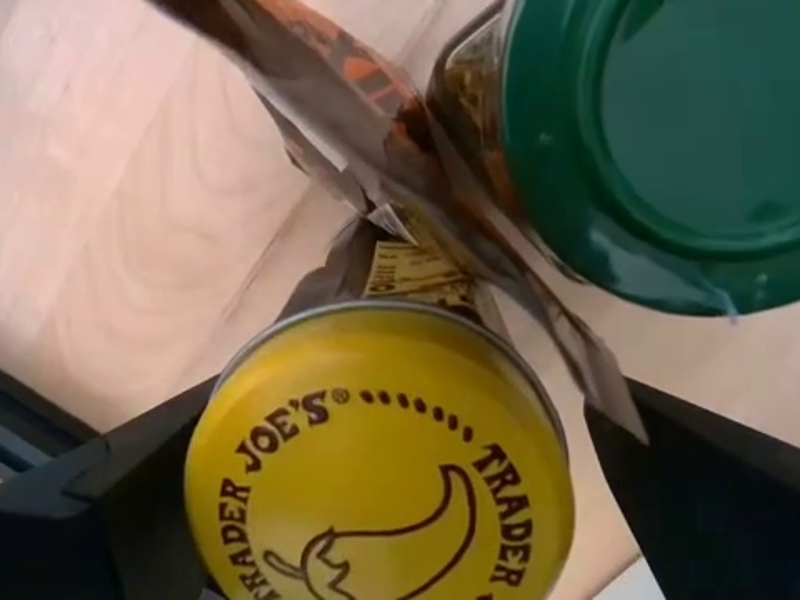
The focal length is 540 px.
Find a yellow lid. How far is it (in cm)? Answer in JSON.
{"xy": [377, 484], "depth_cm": 6.0}
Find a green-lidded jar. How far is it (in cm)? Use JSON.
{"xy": [685, 122], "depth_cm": 4.8}
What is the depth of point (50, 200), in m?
0.17
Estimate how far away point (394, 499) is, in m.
0.06
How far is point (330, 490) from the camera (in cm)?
6.1
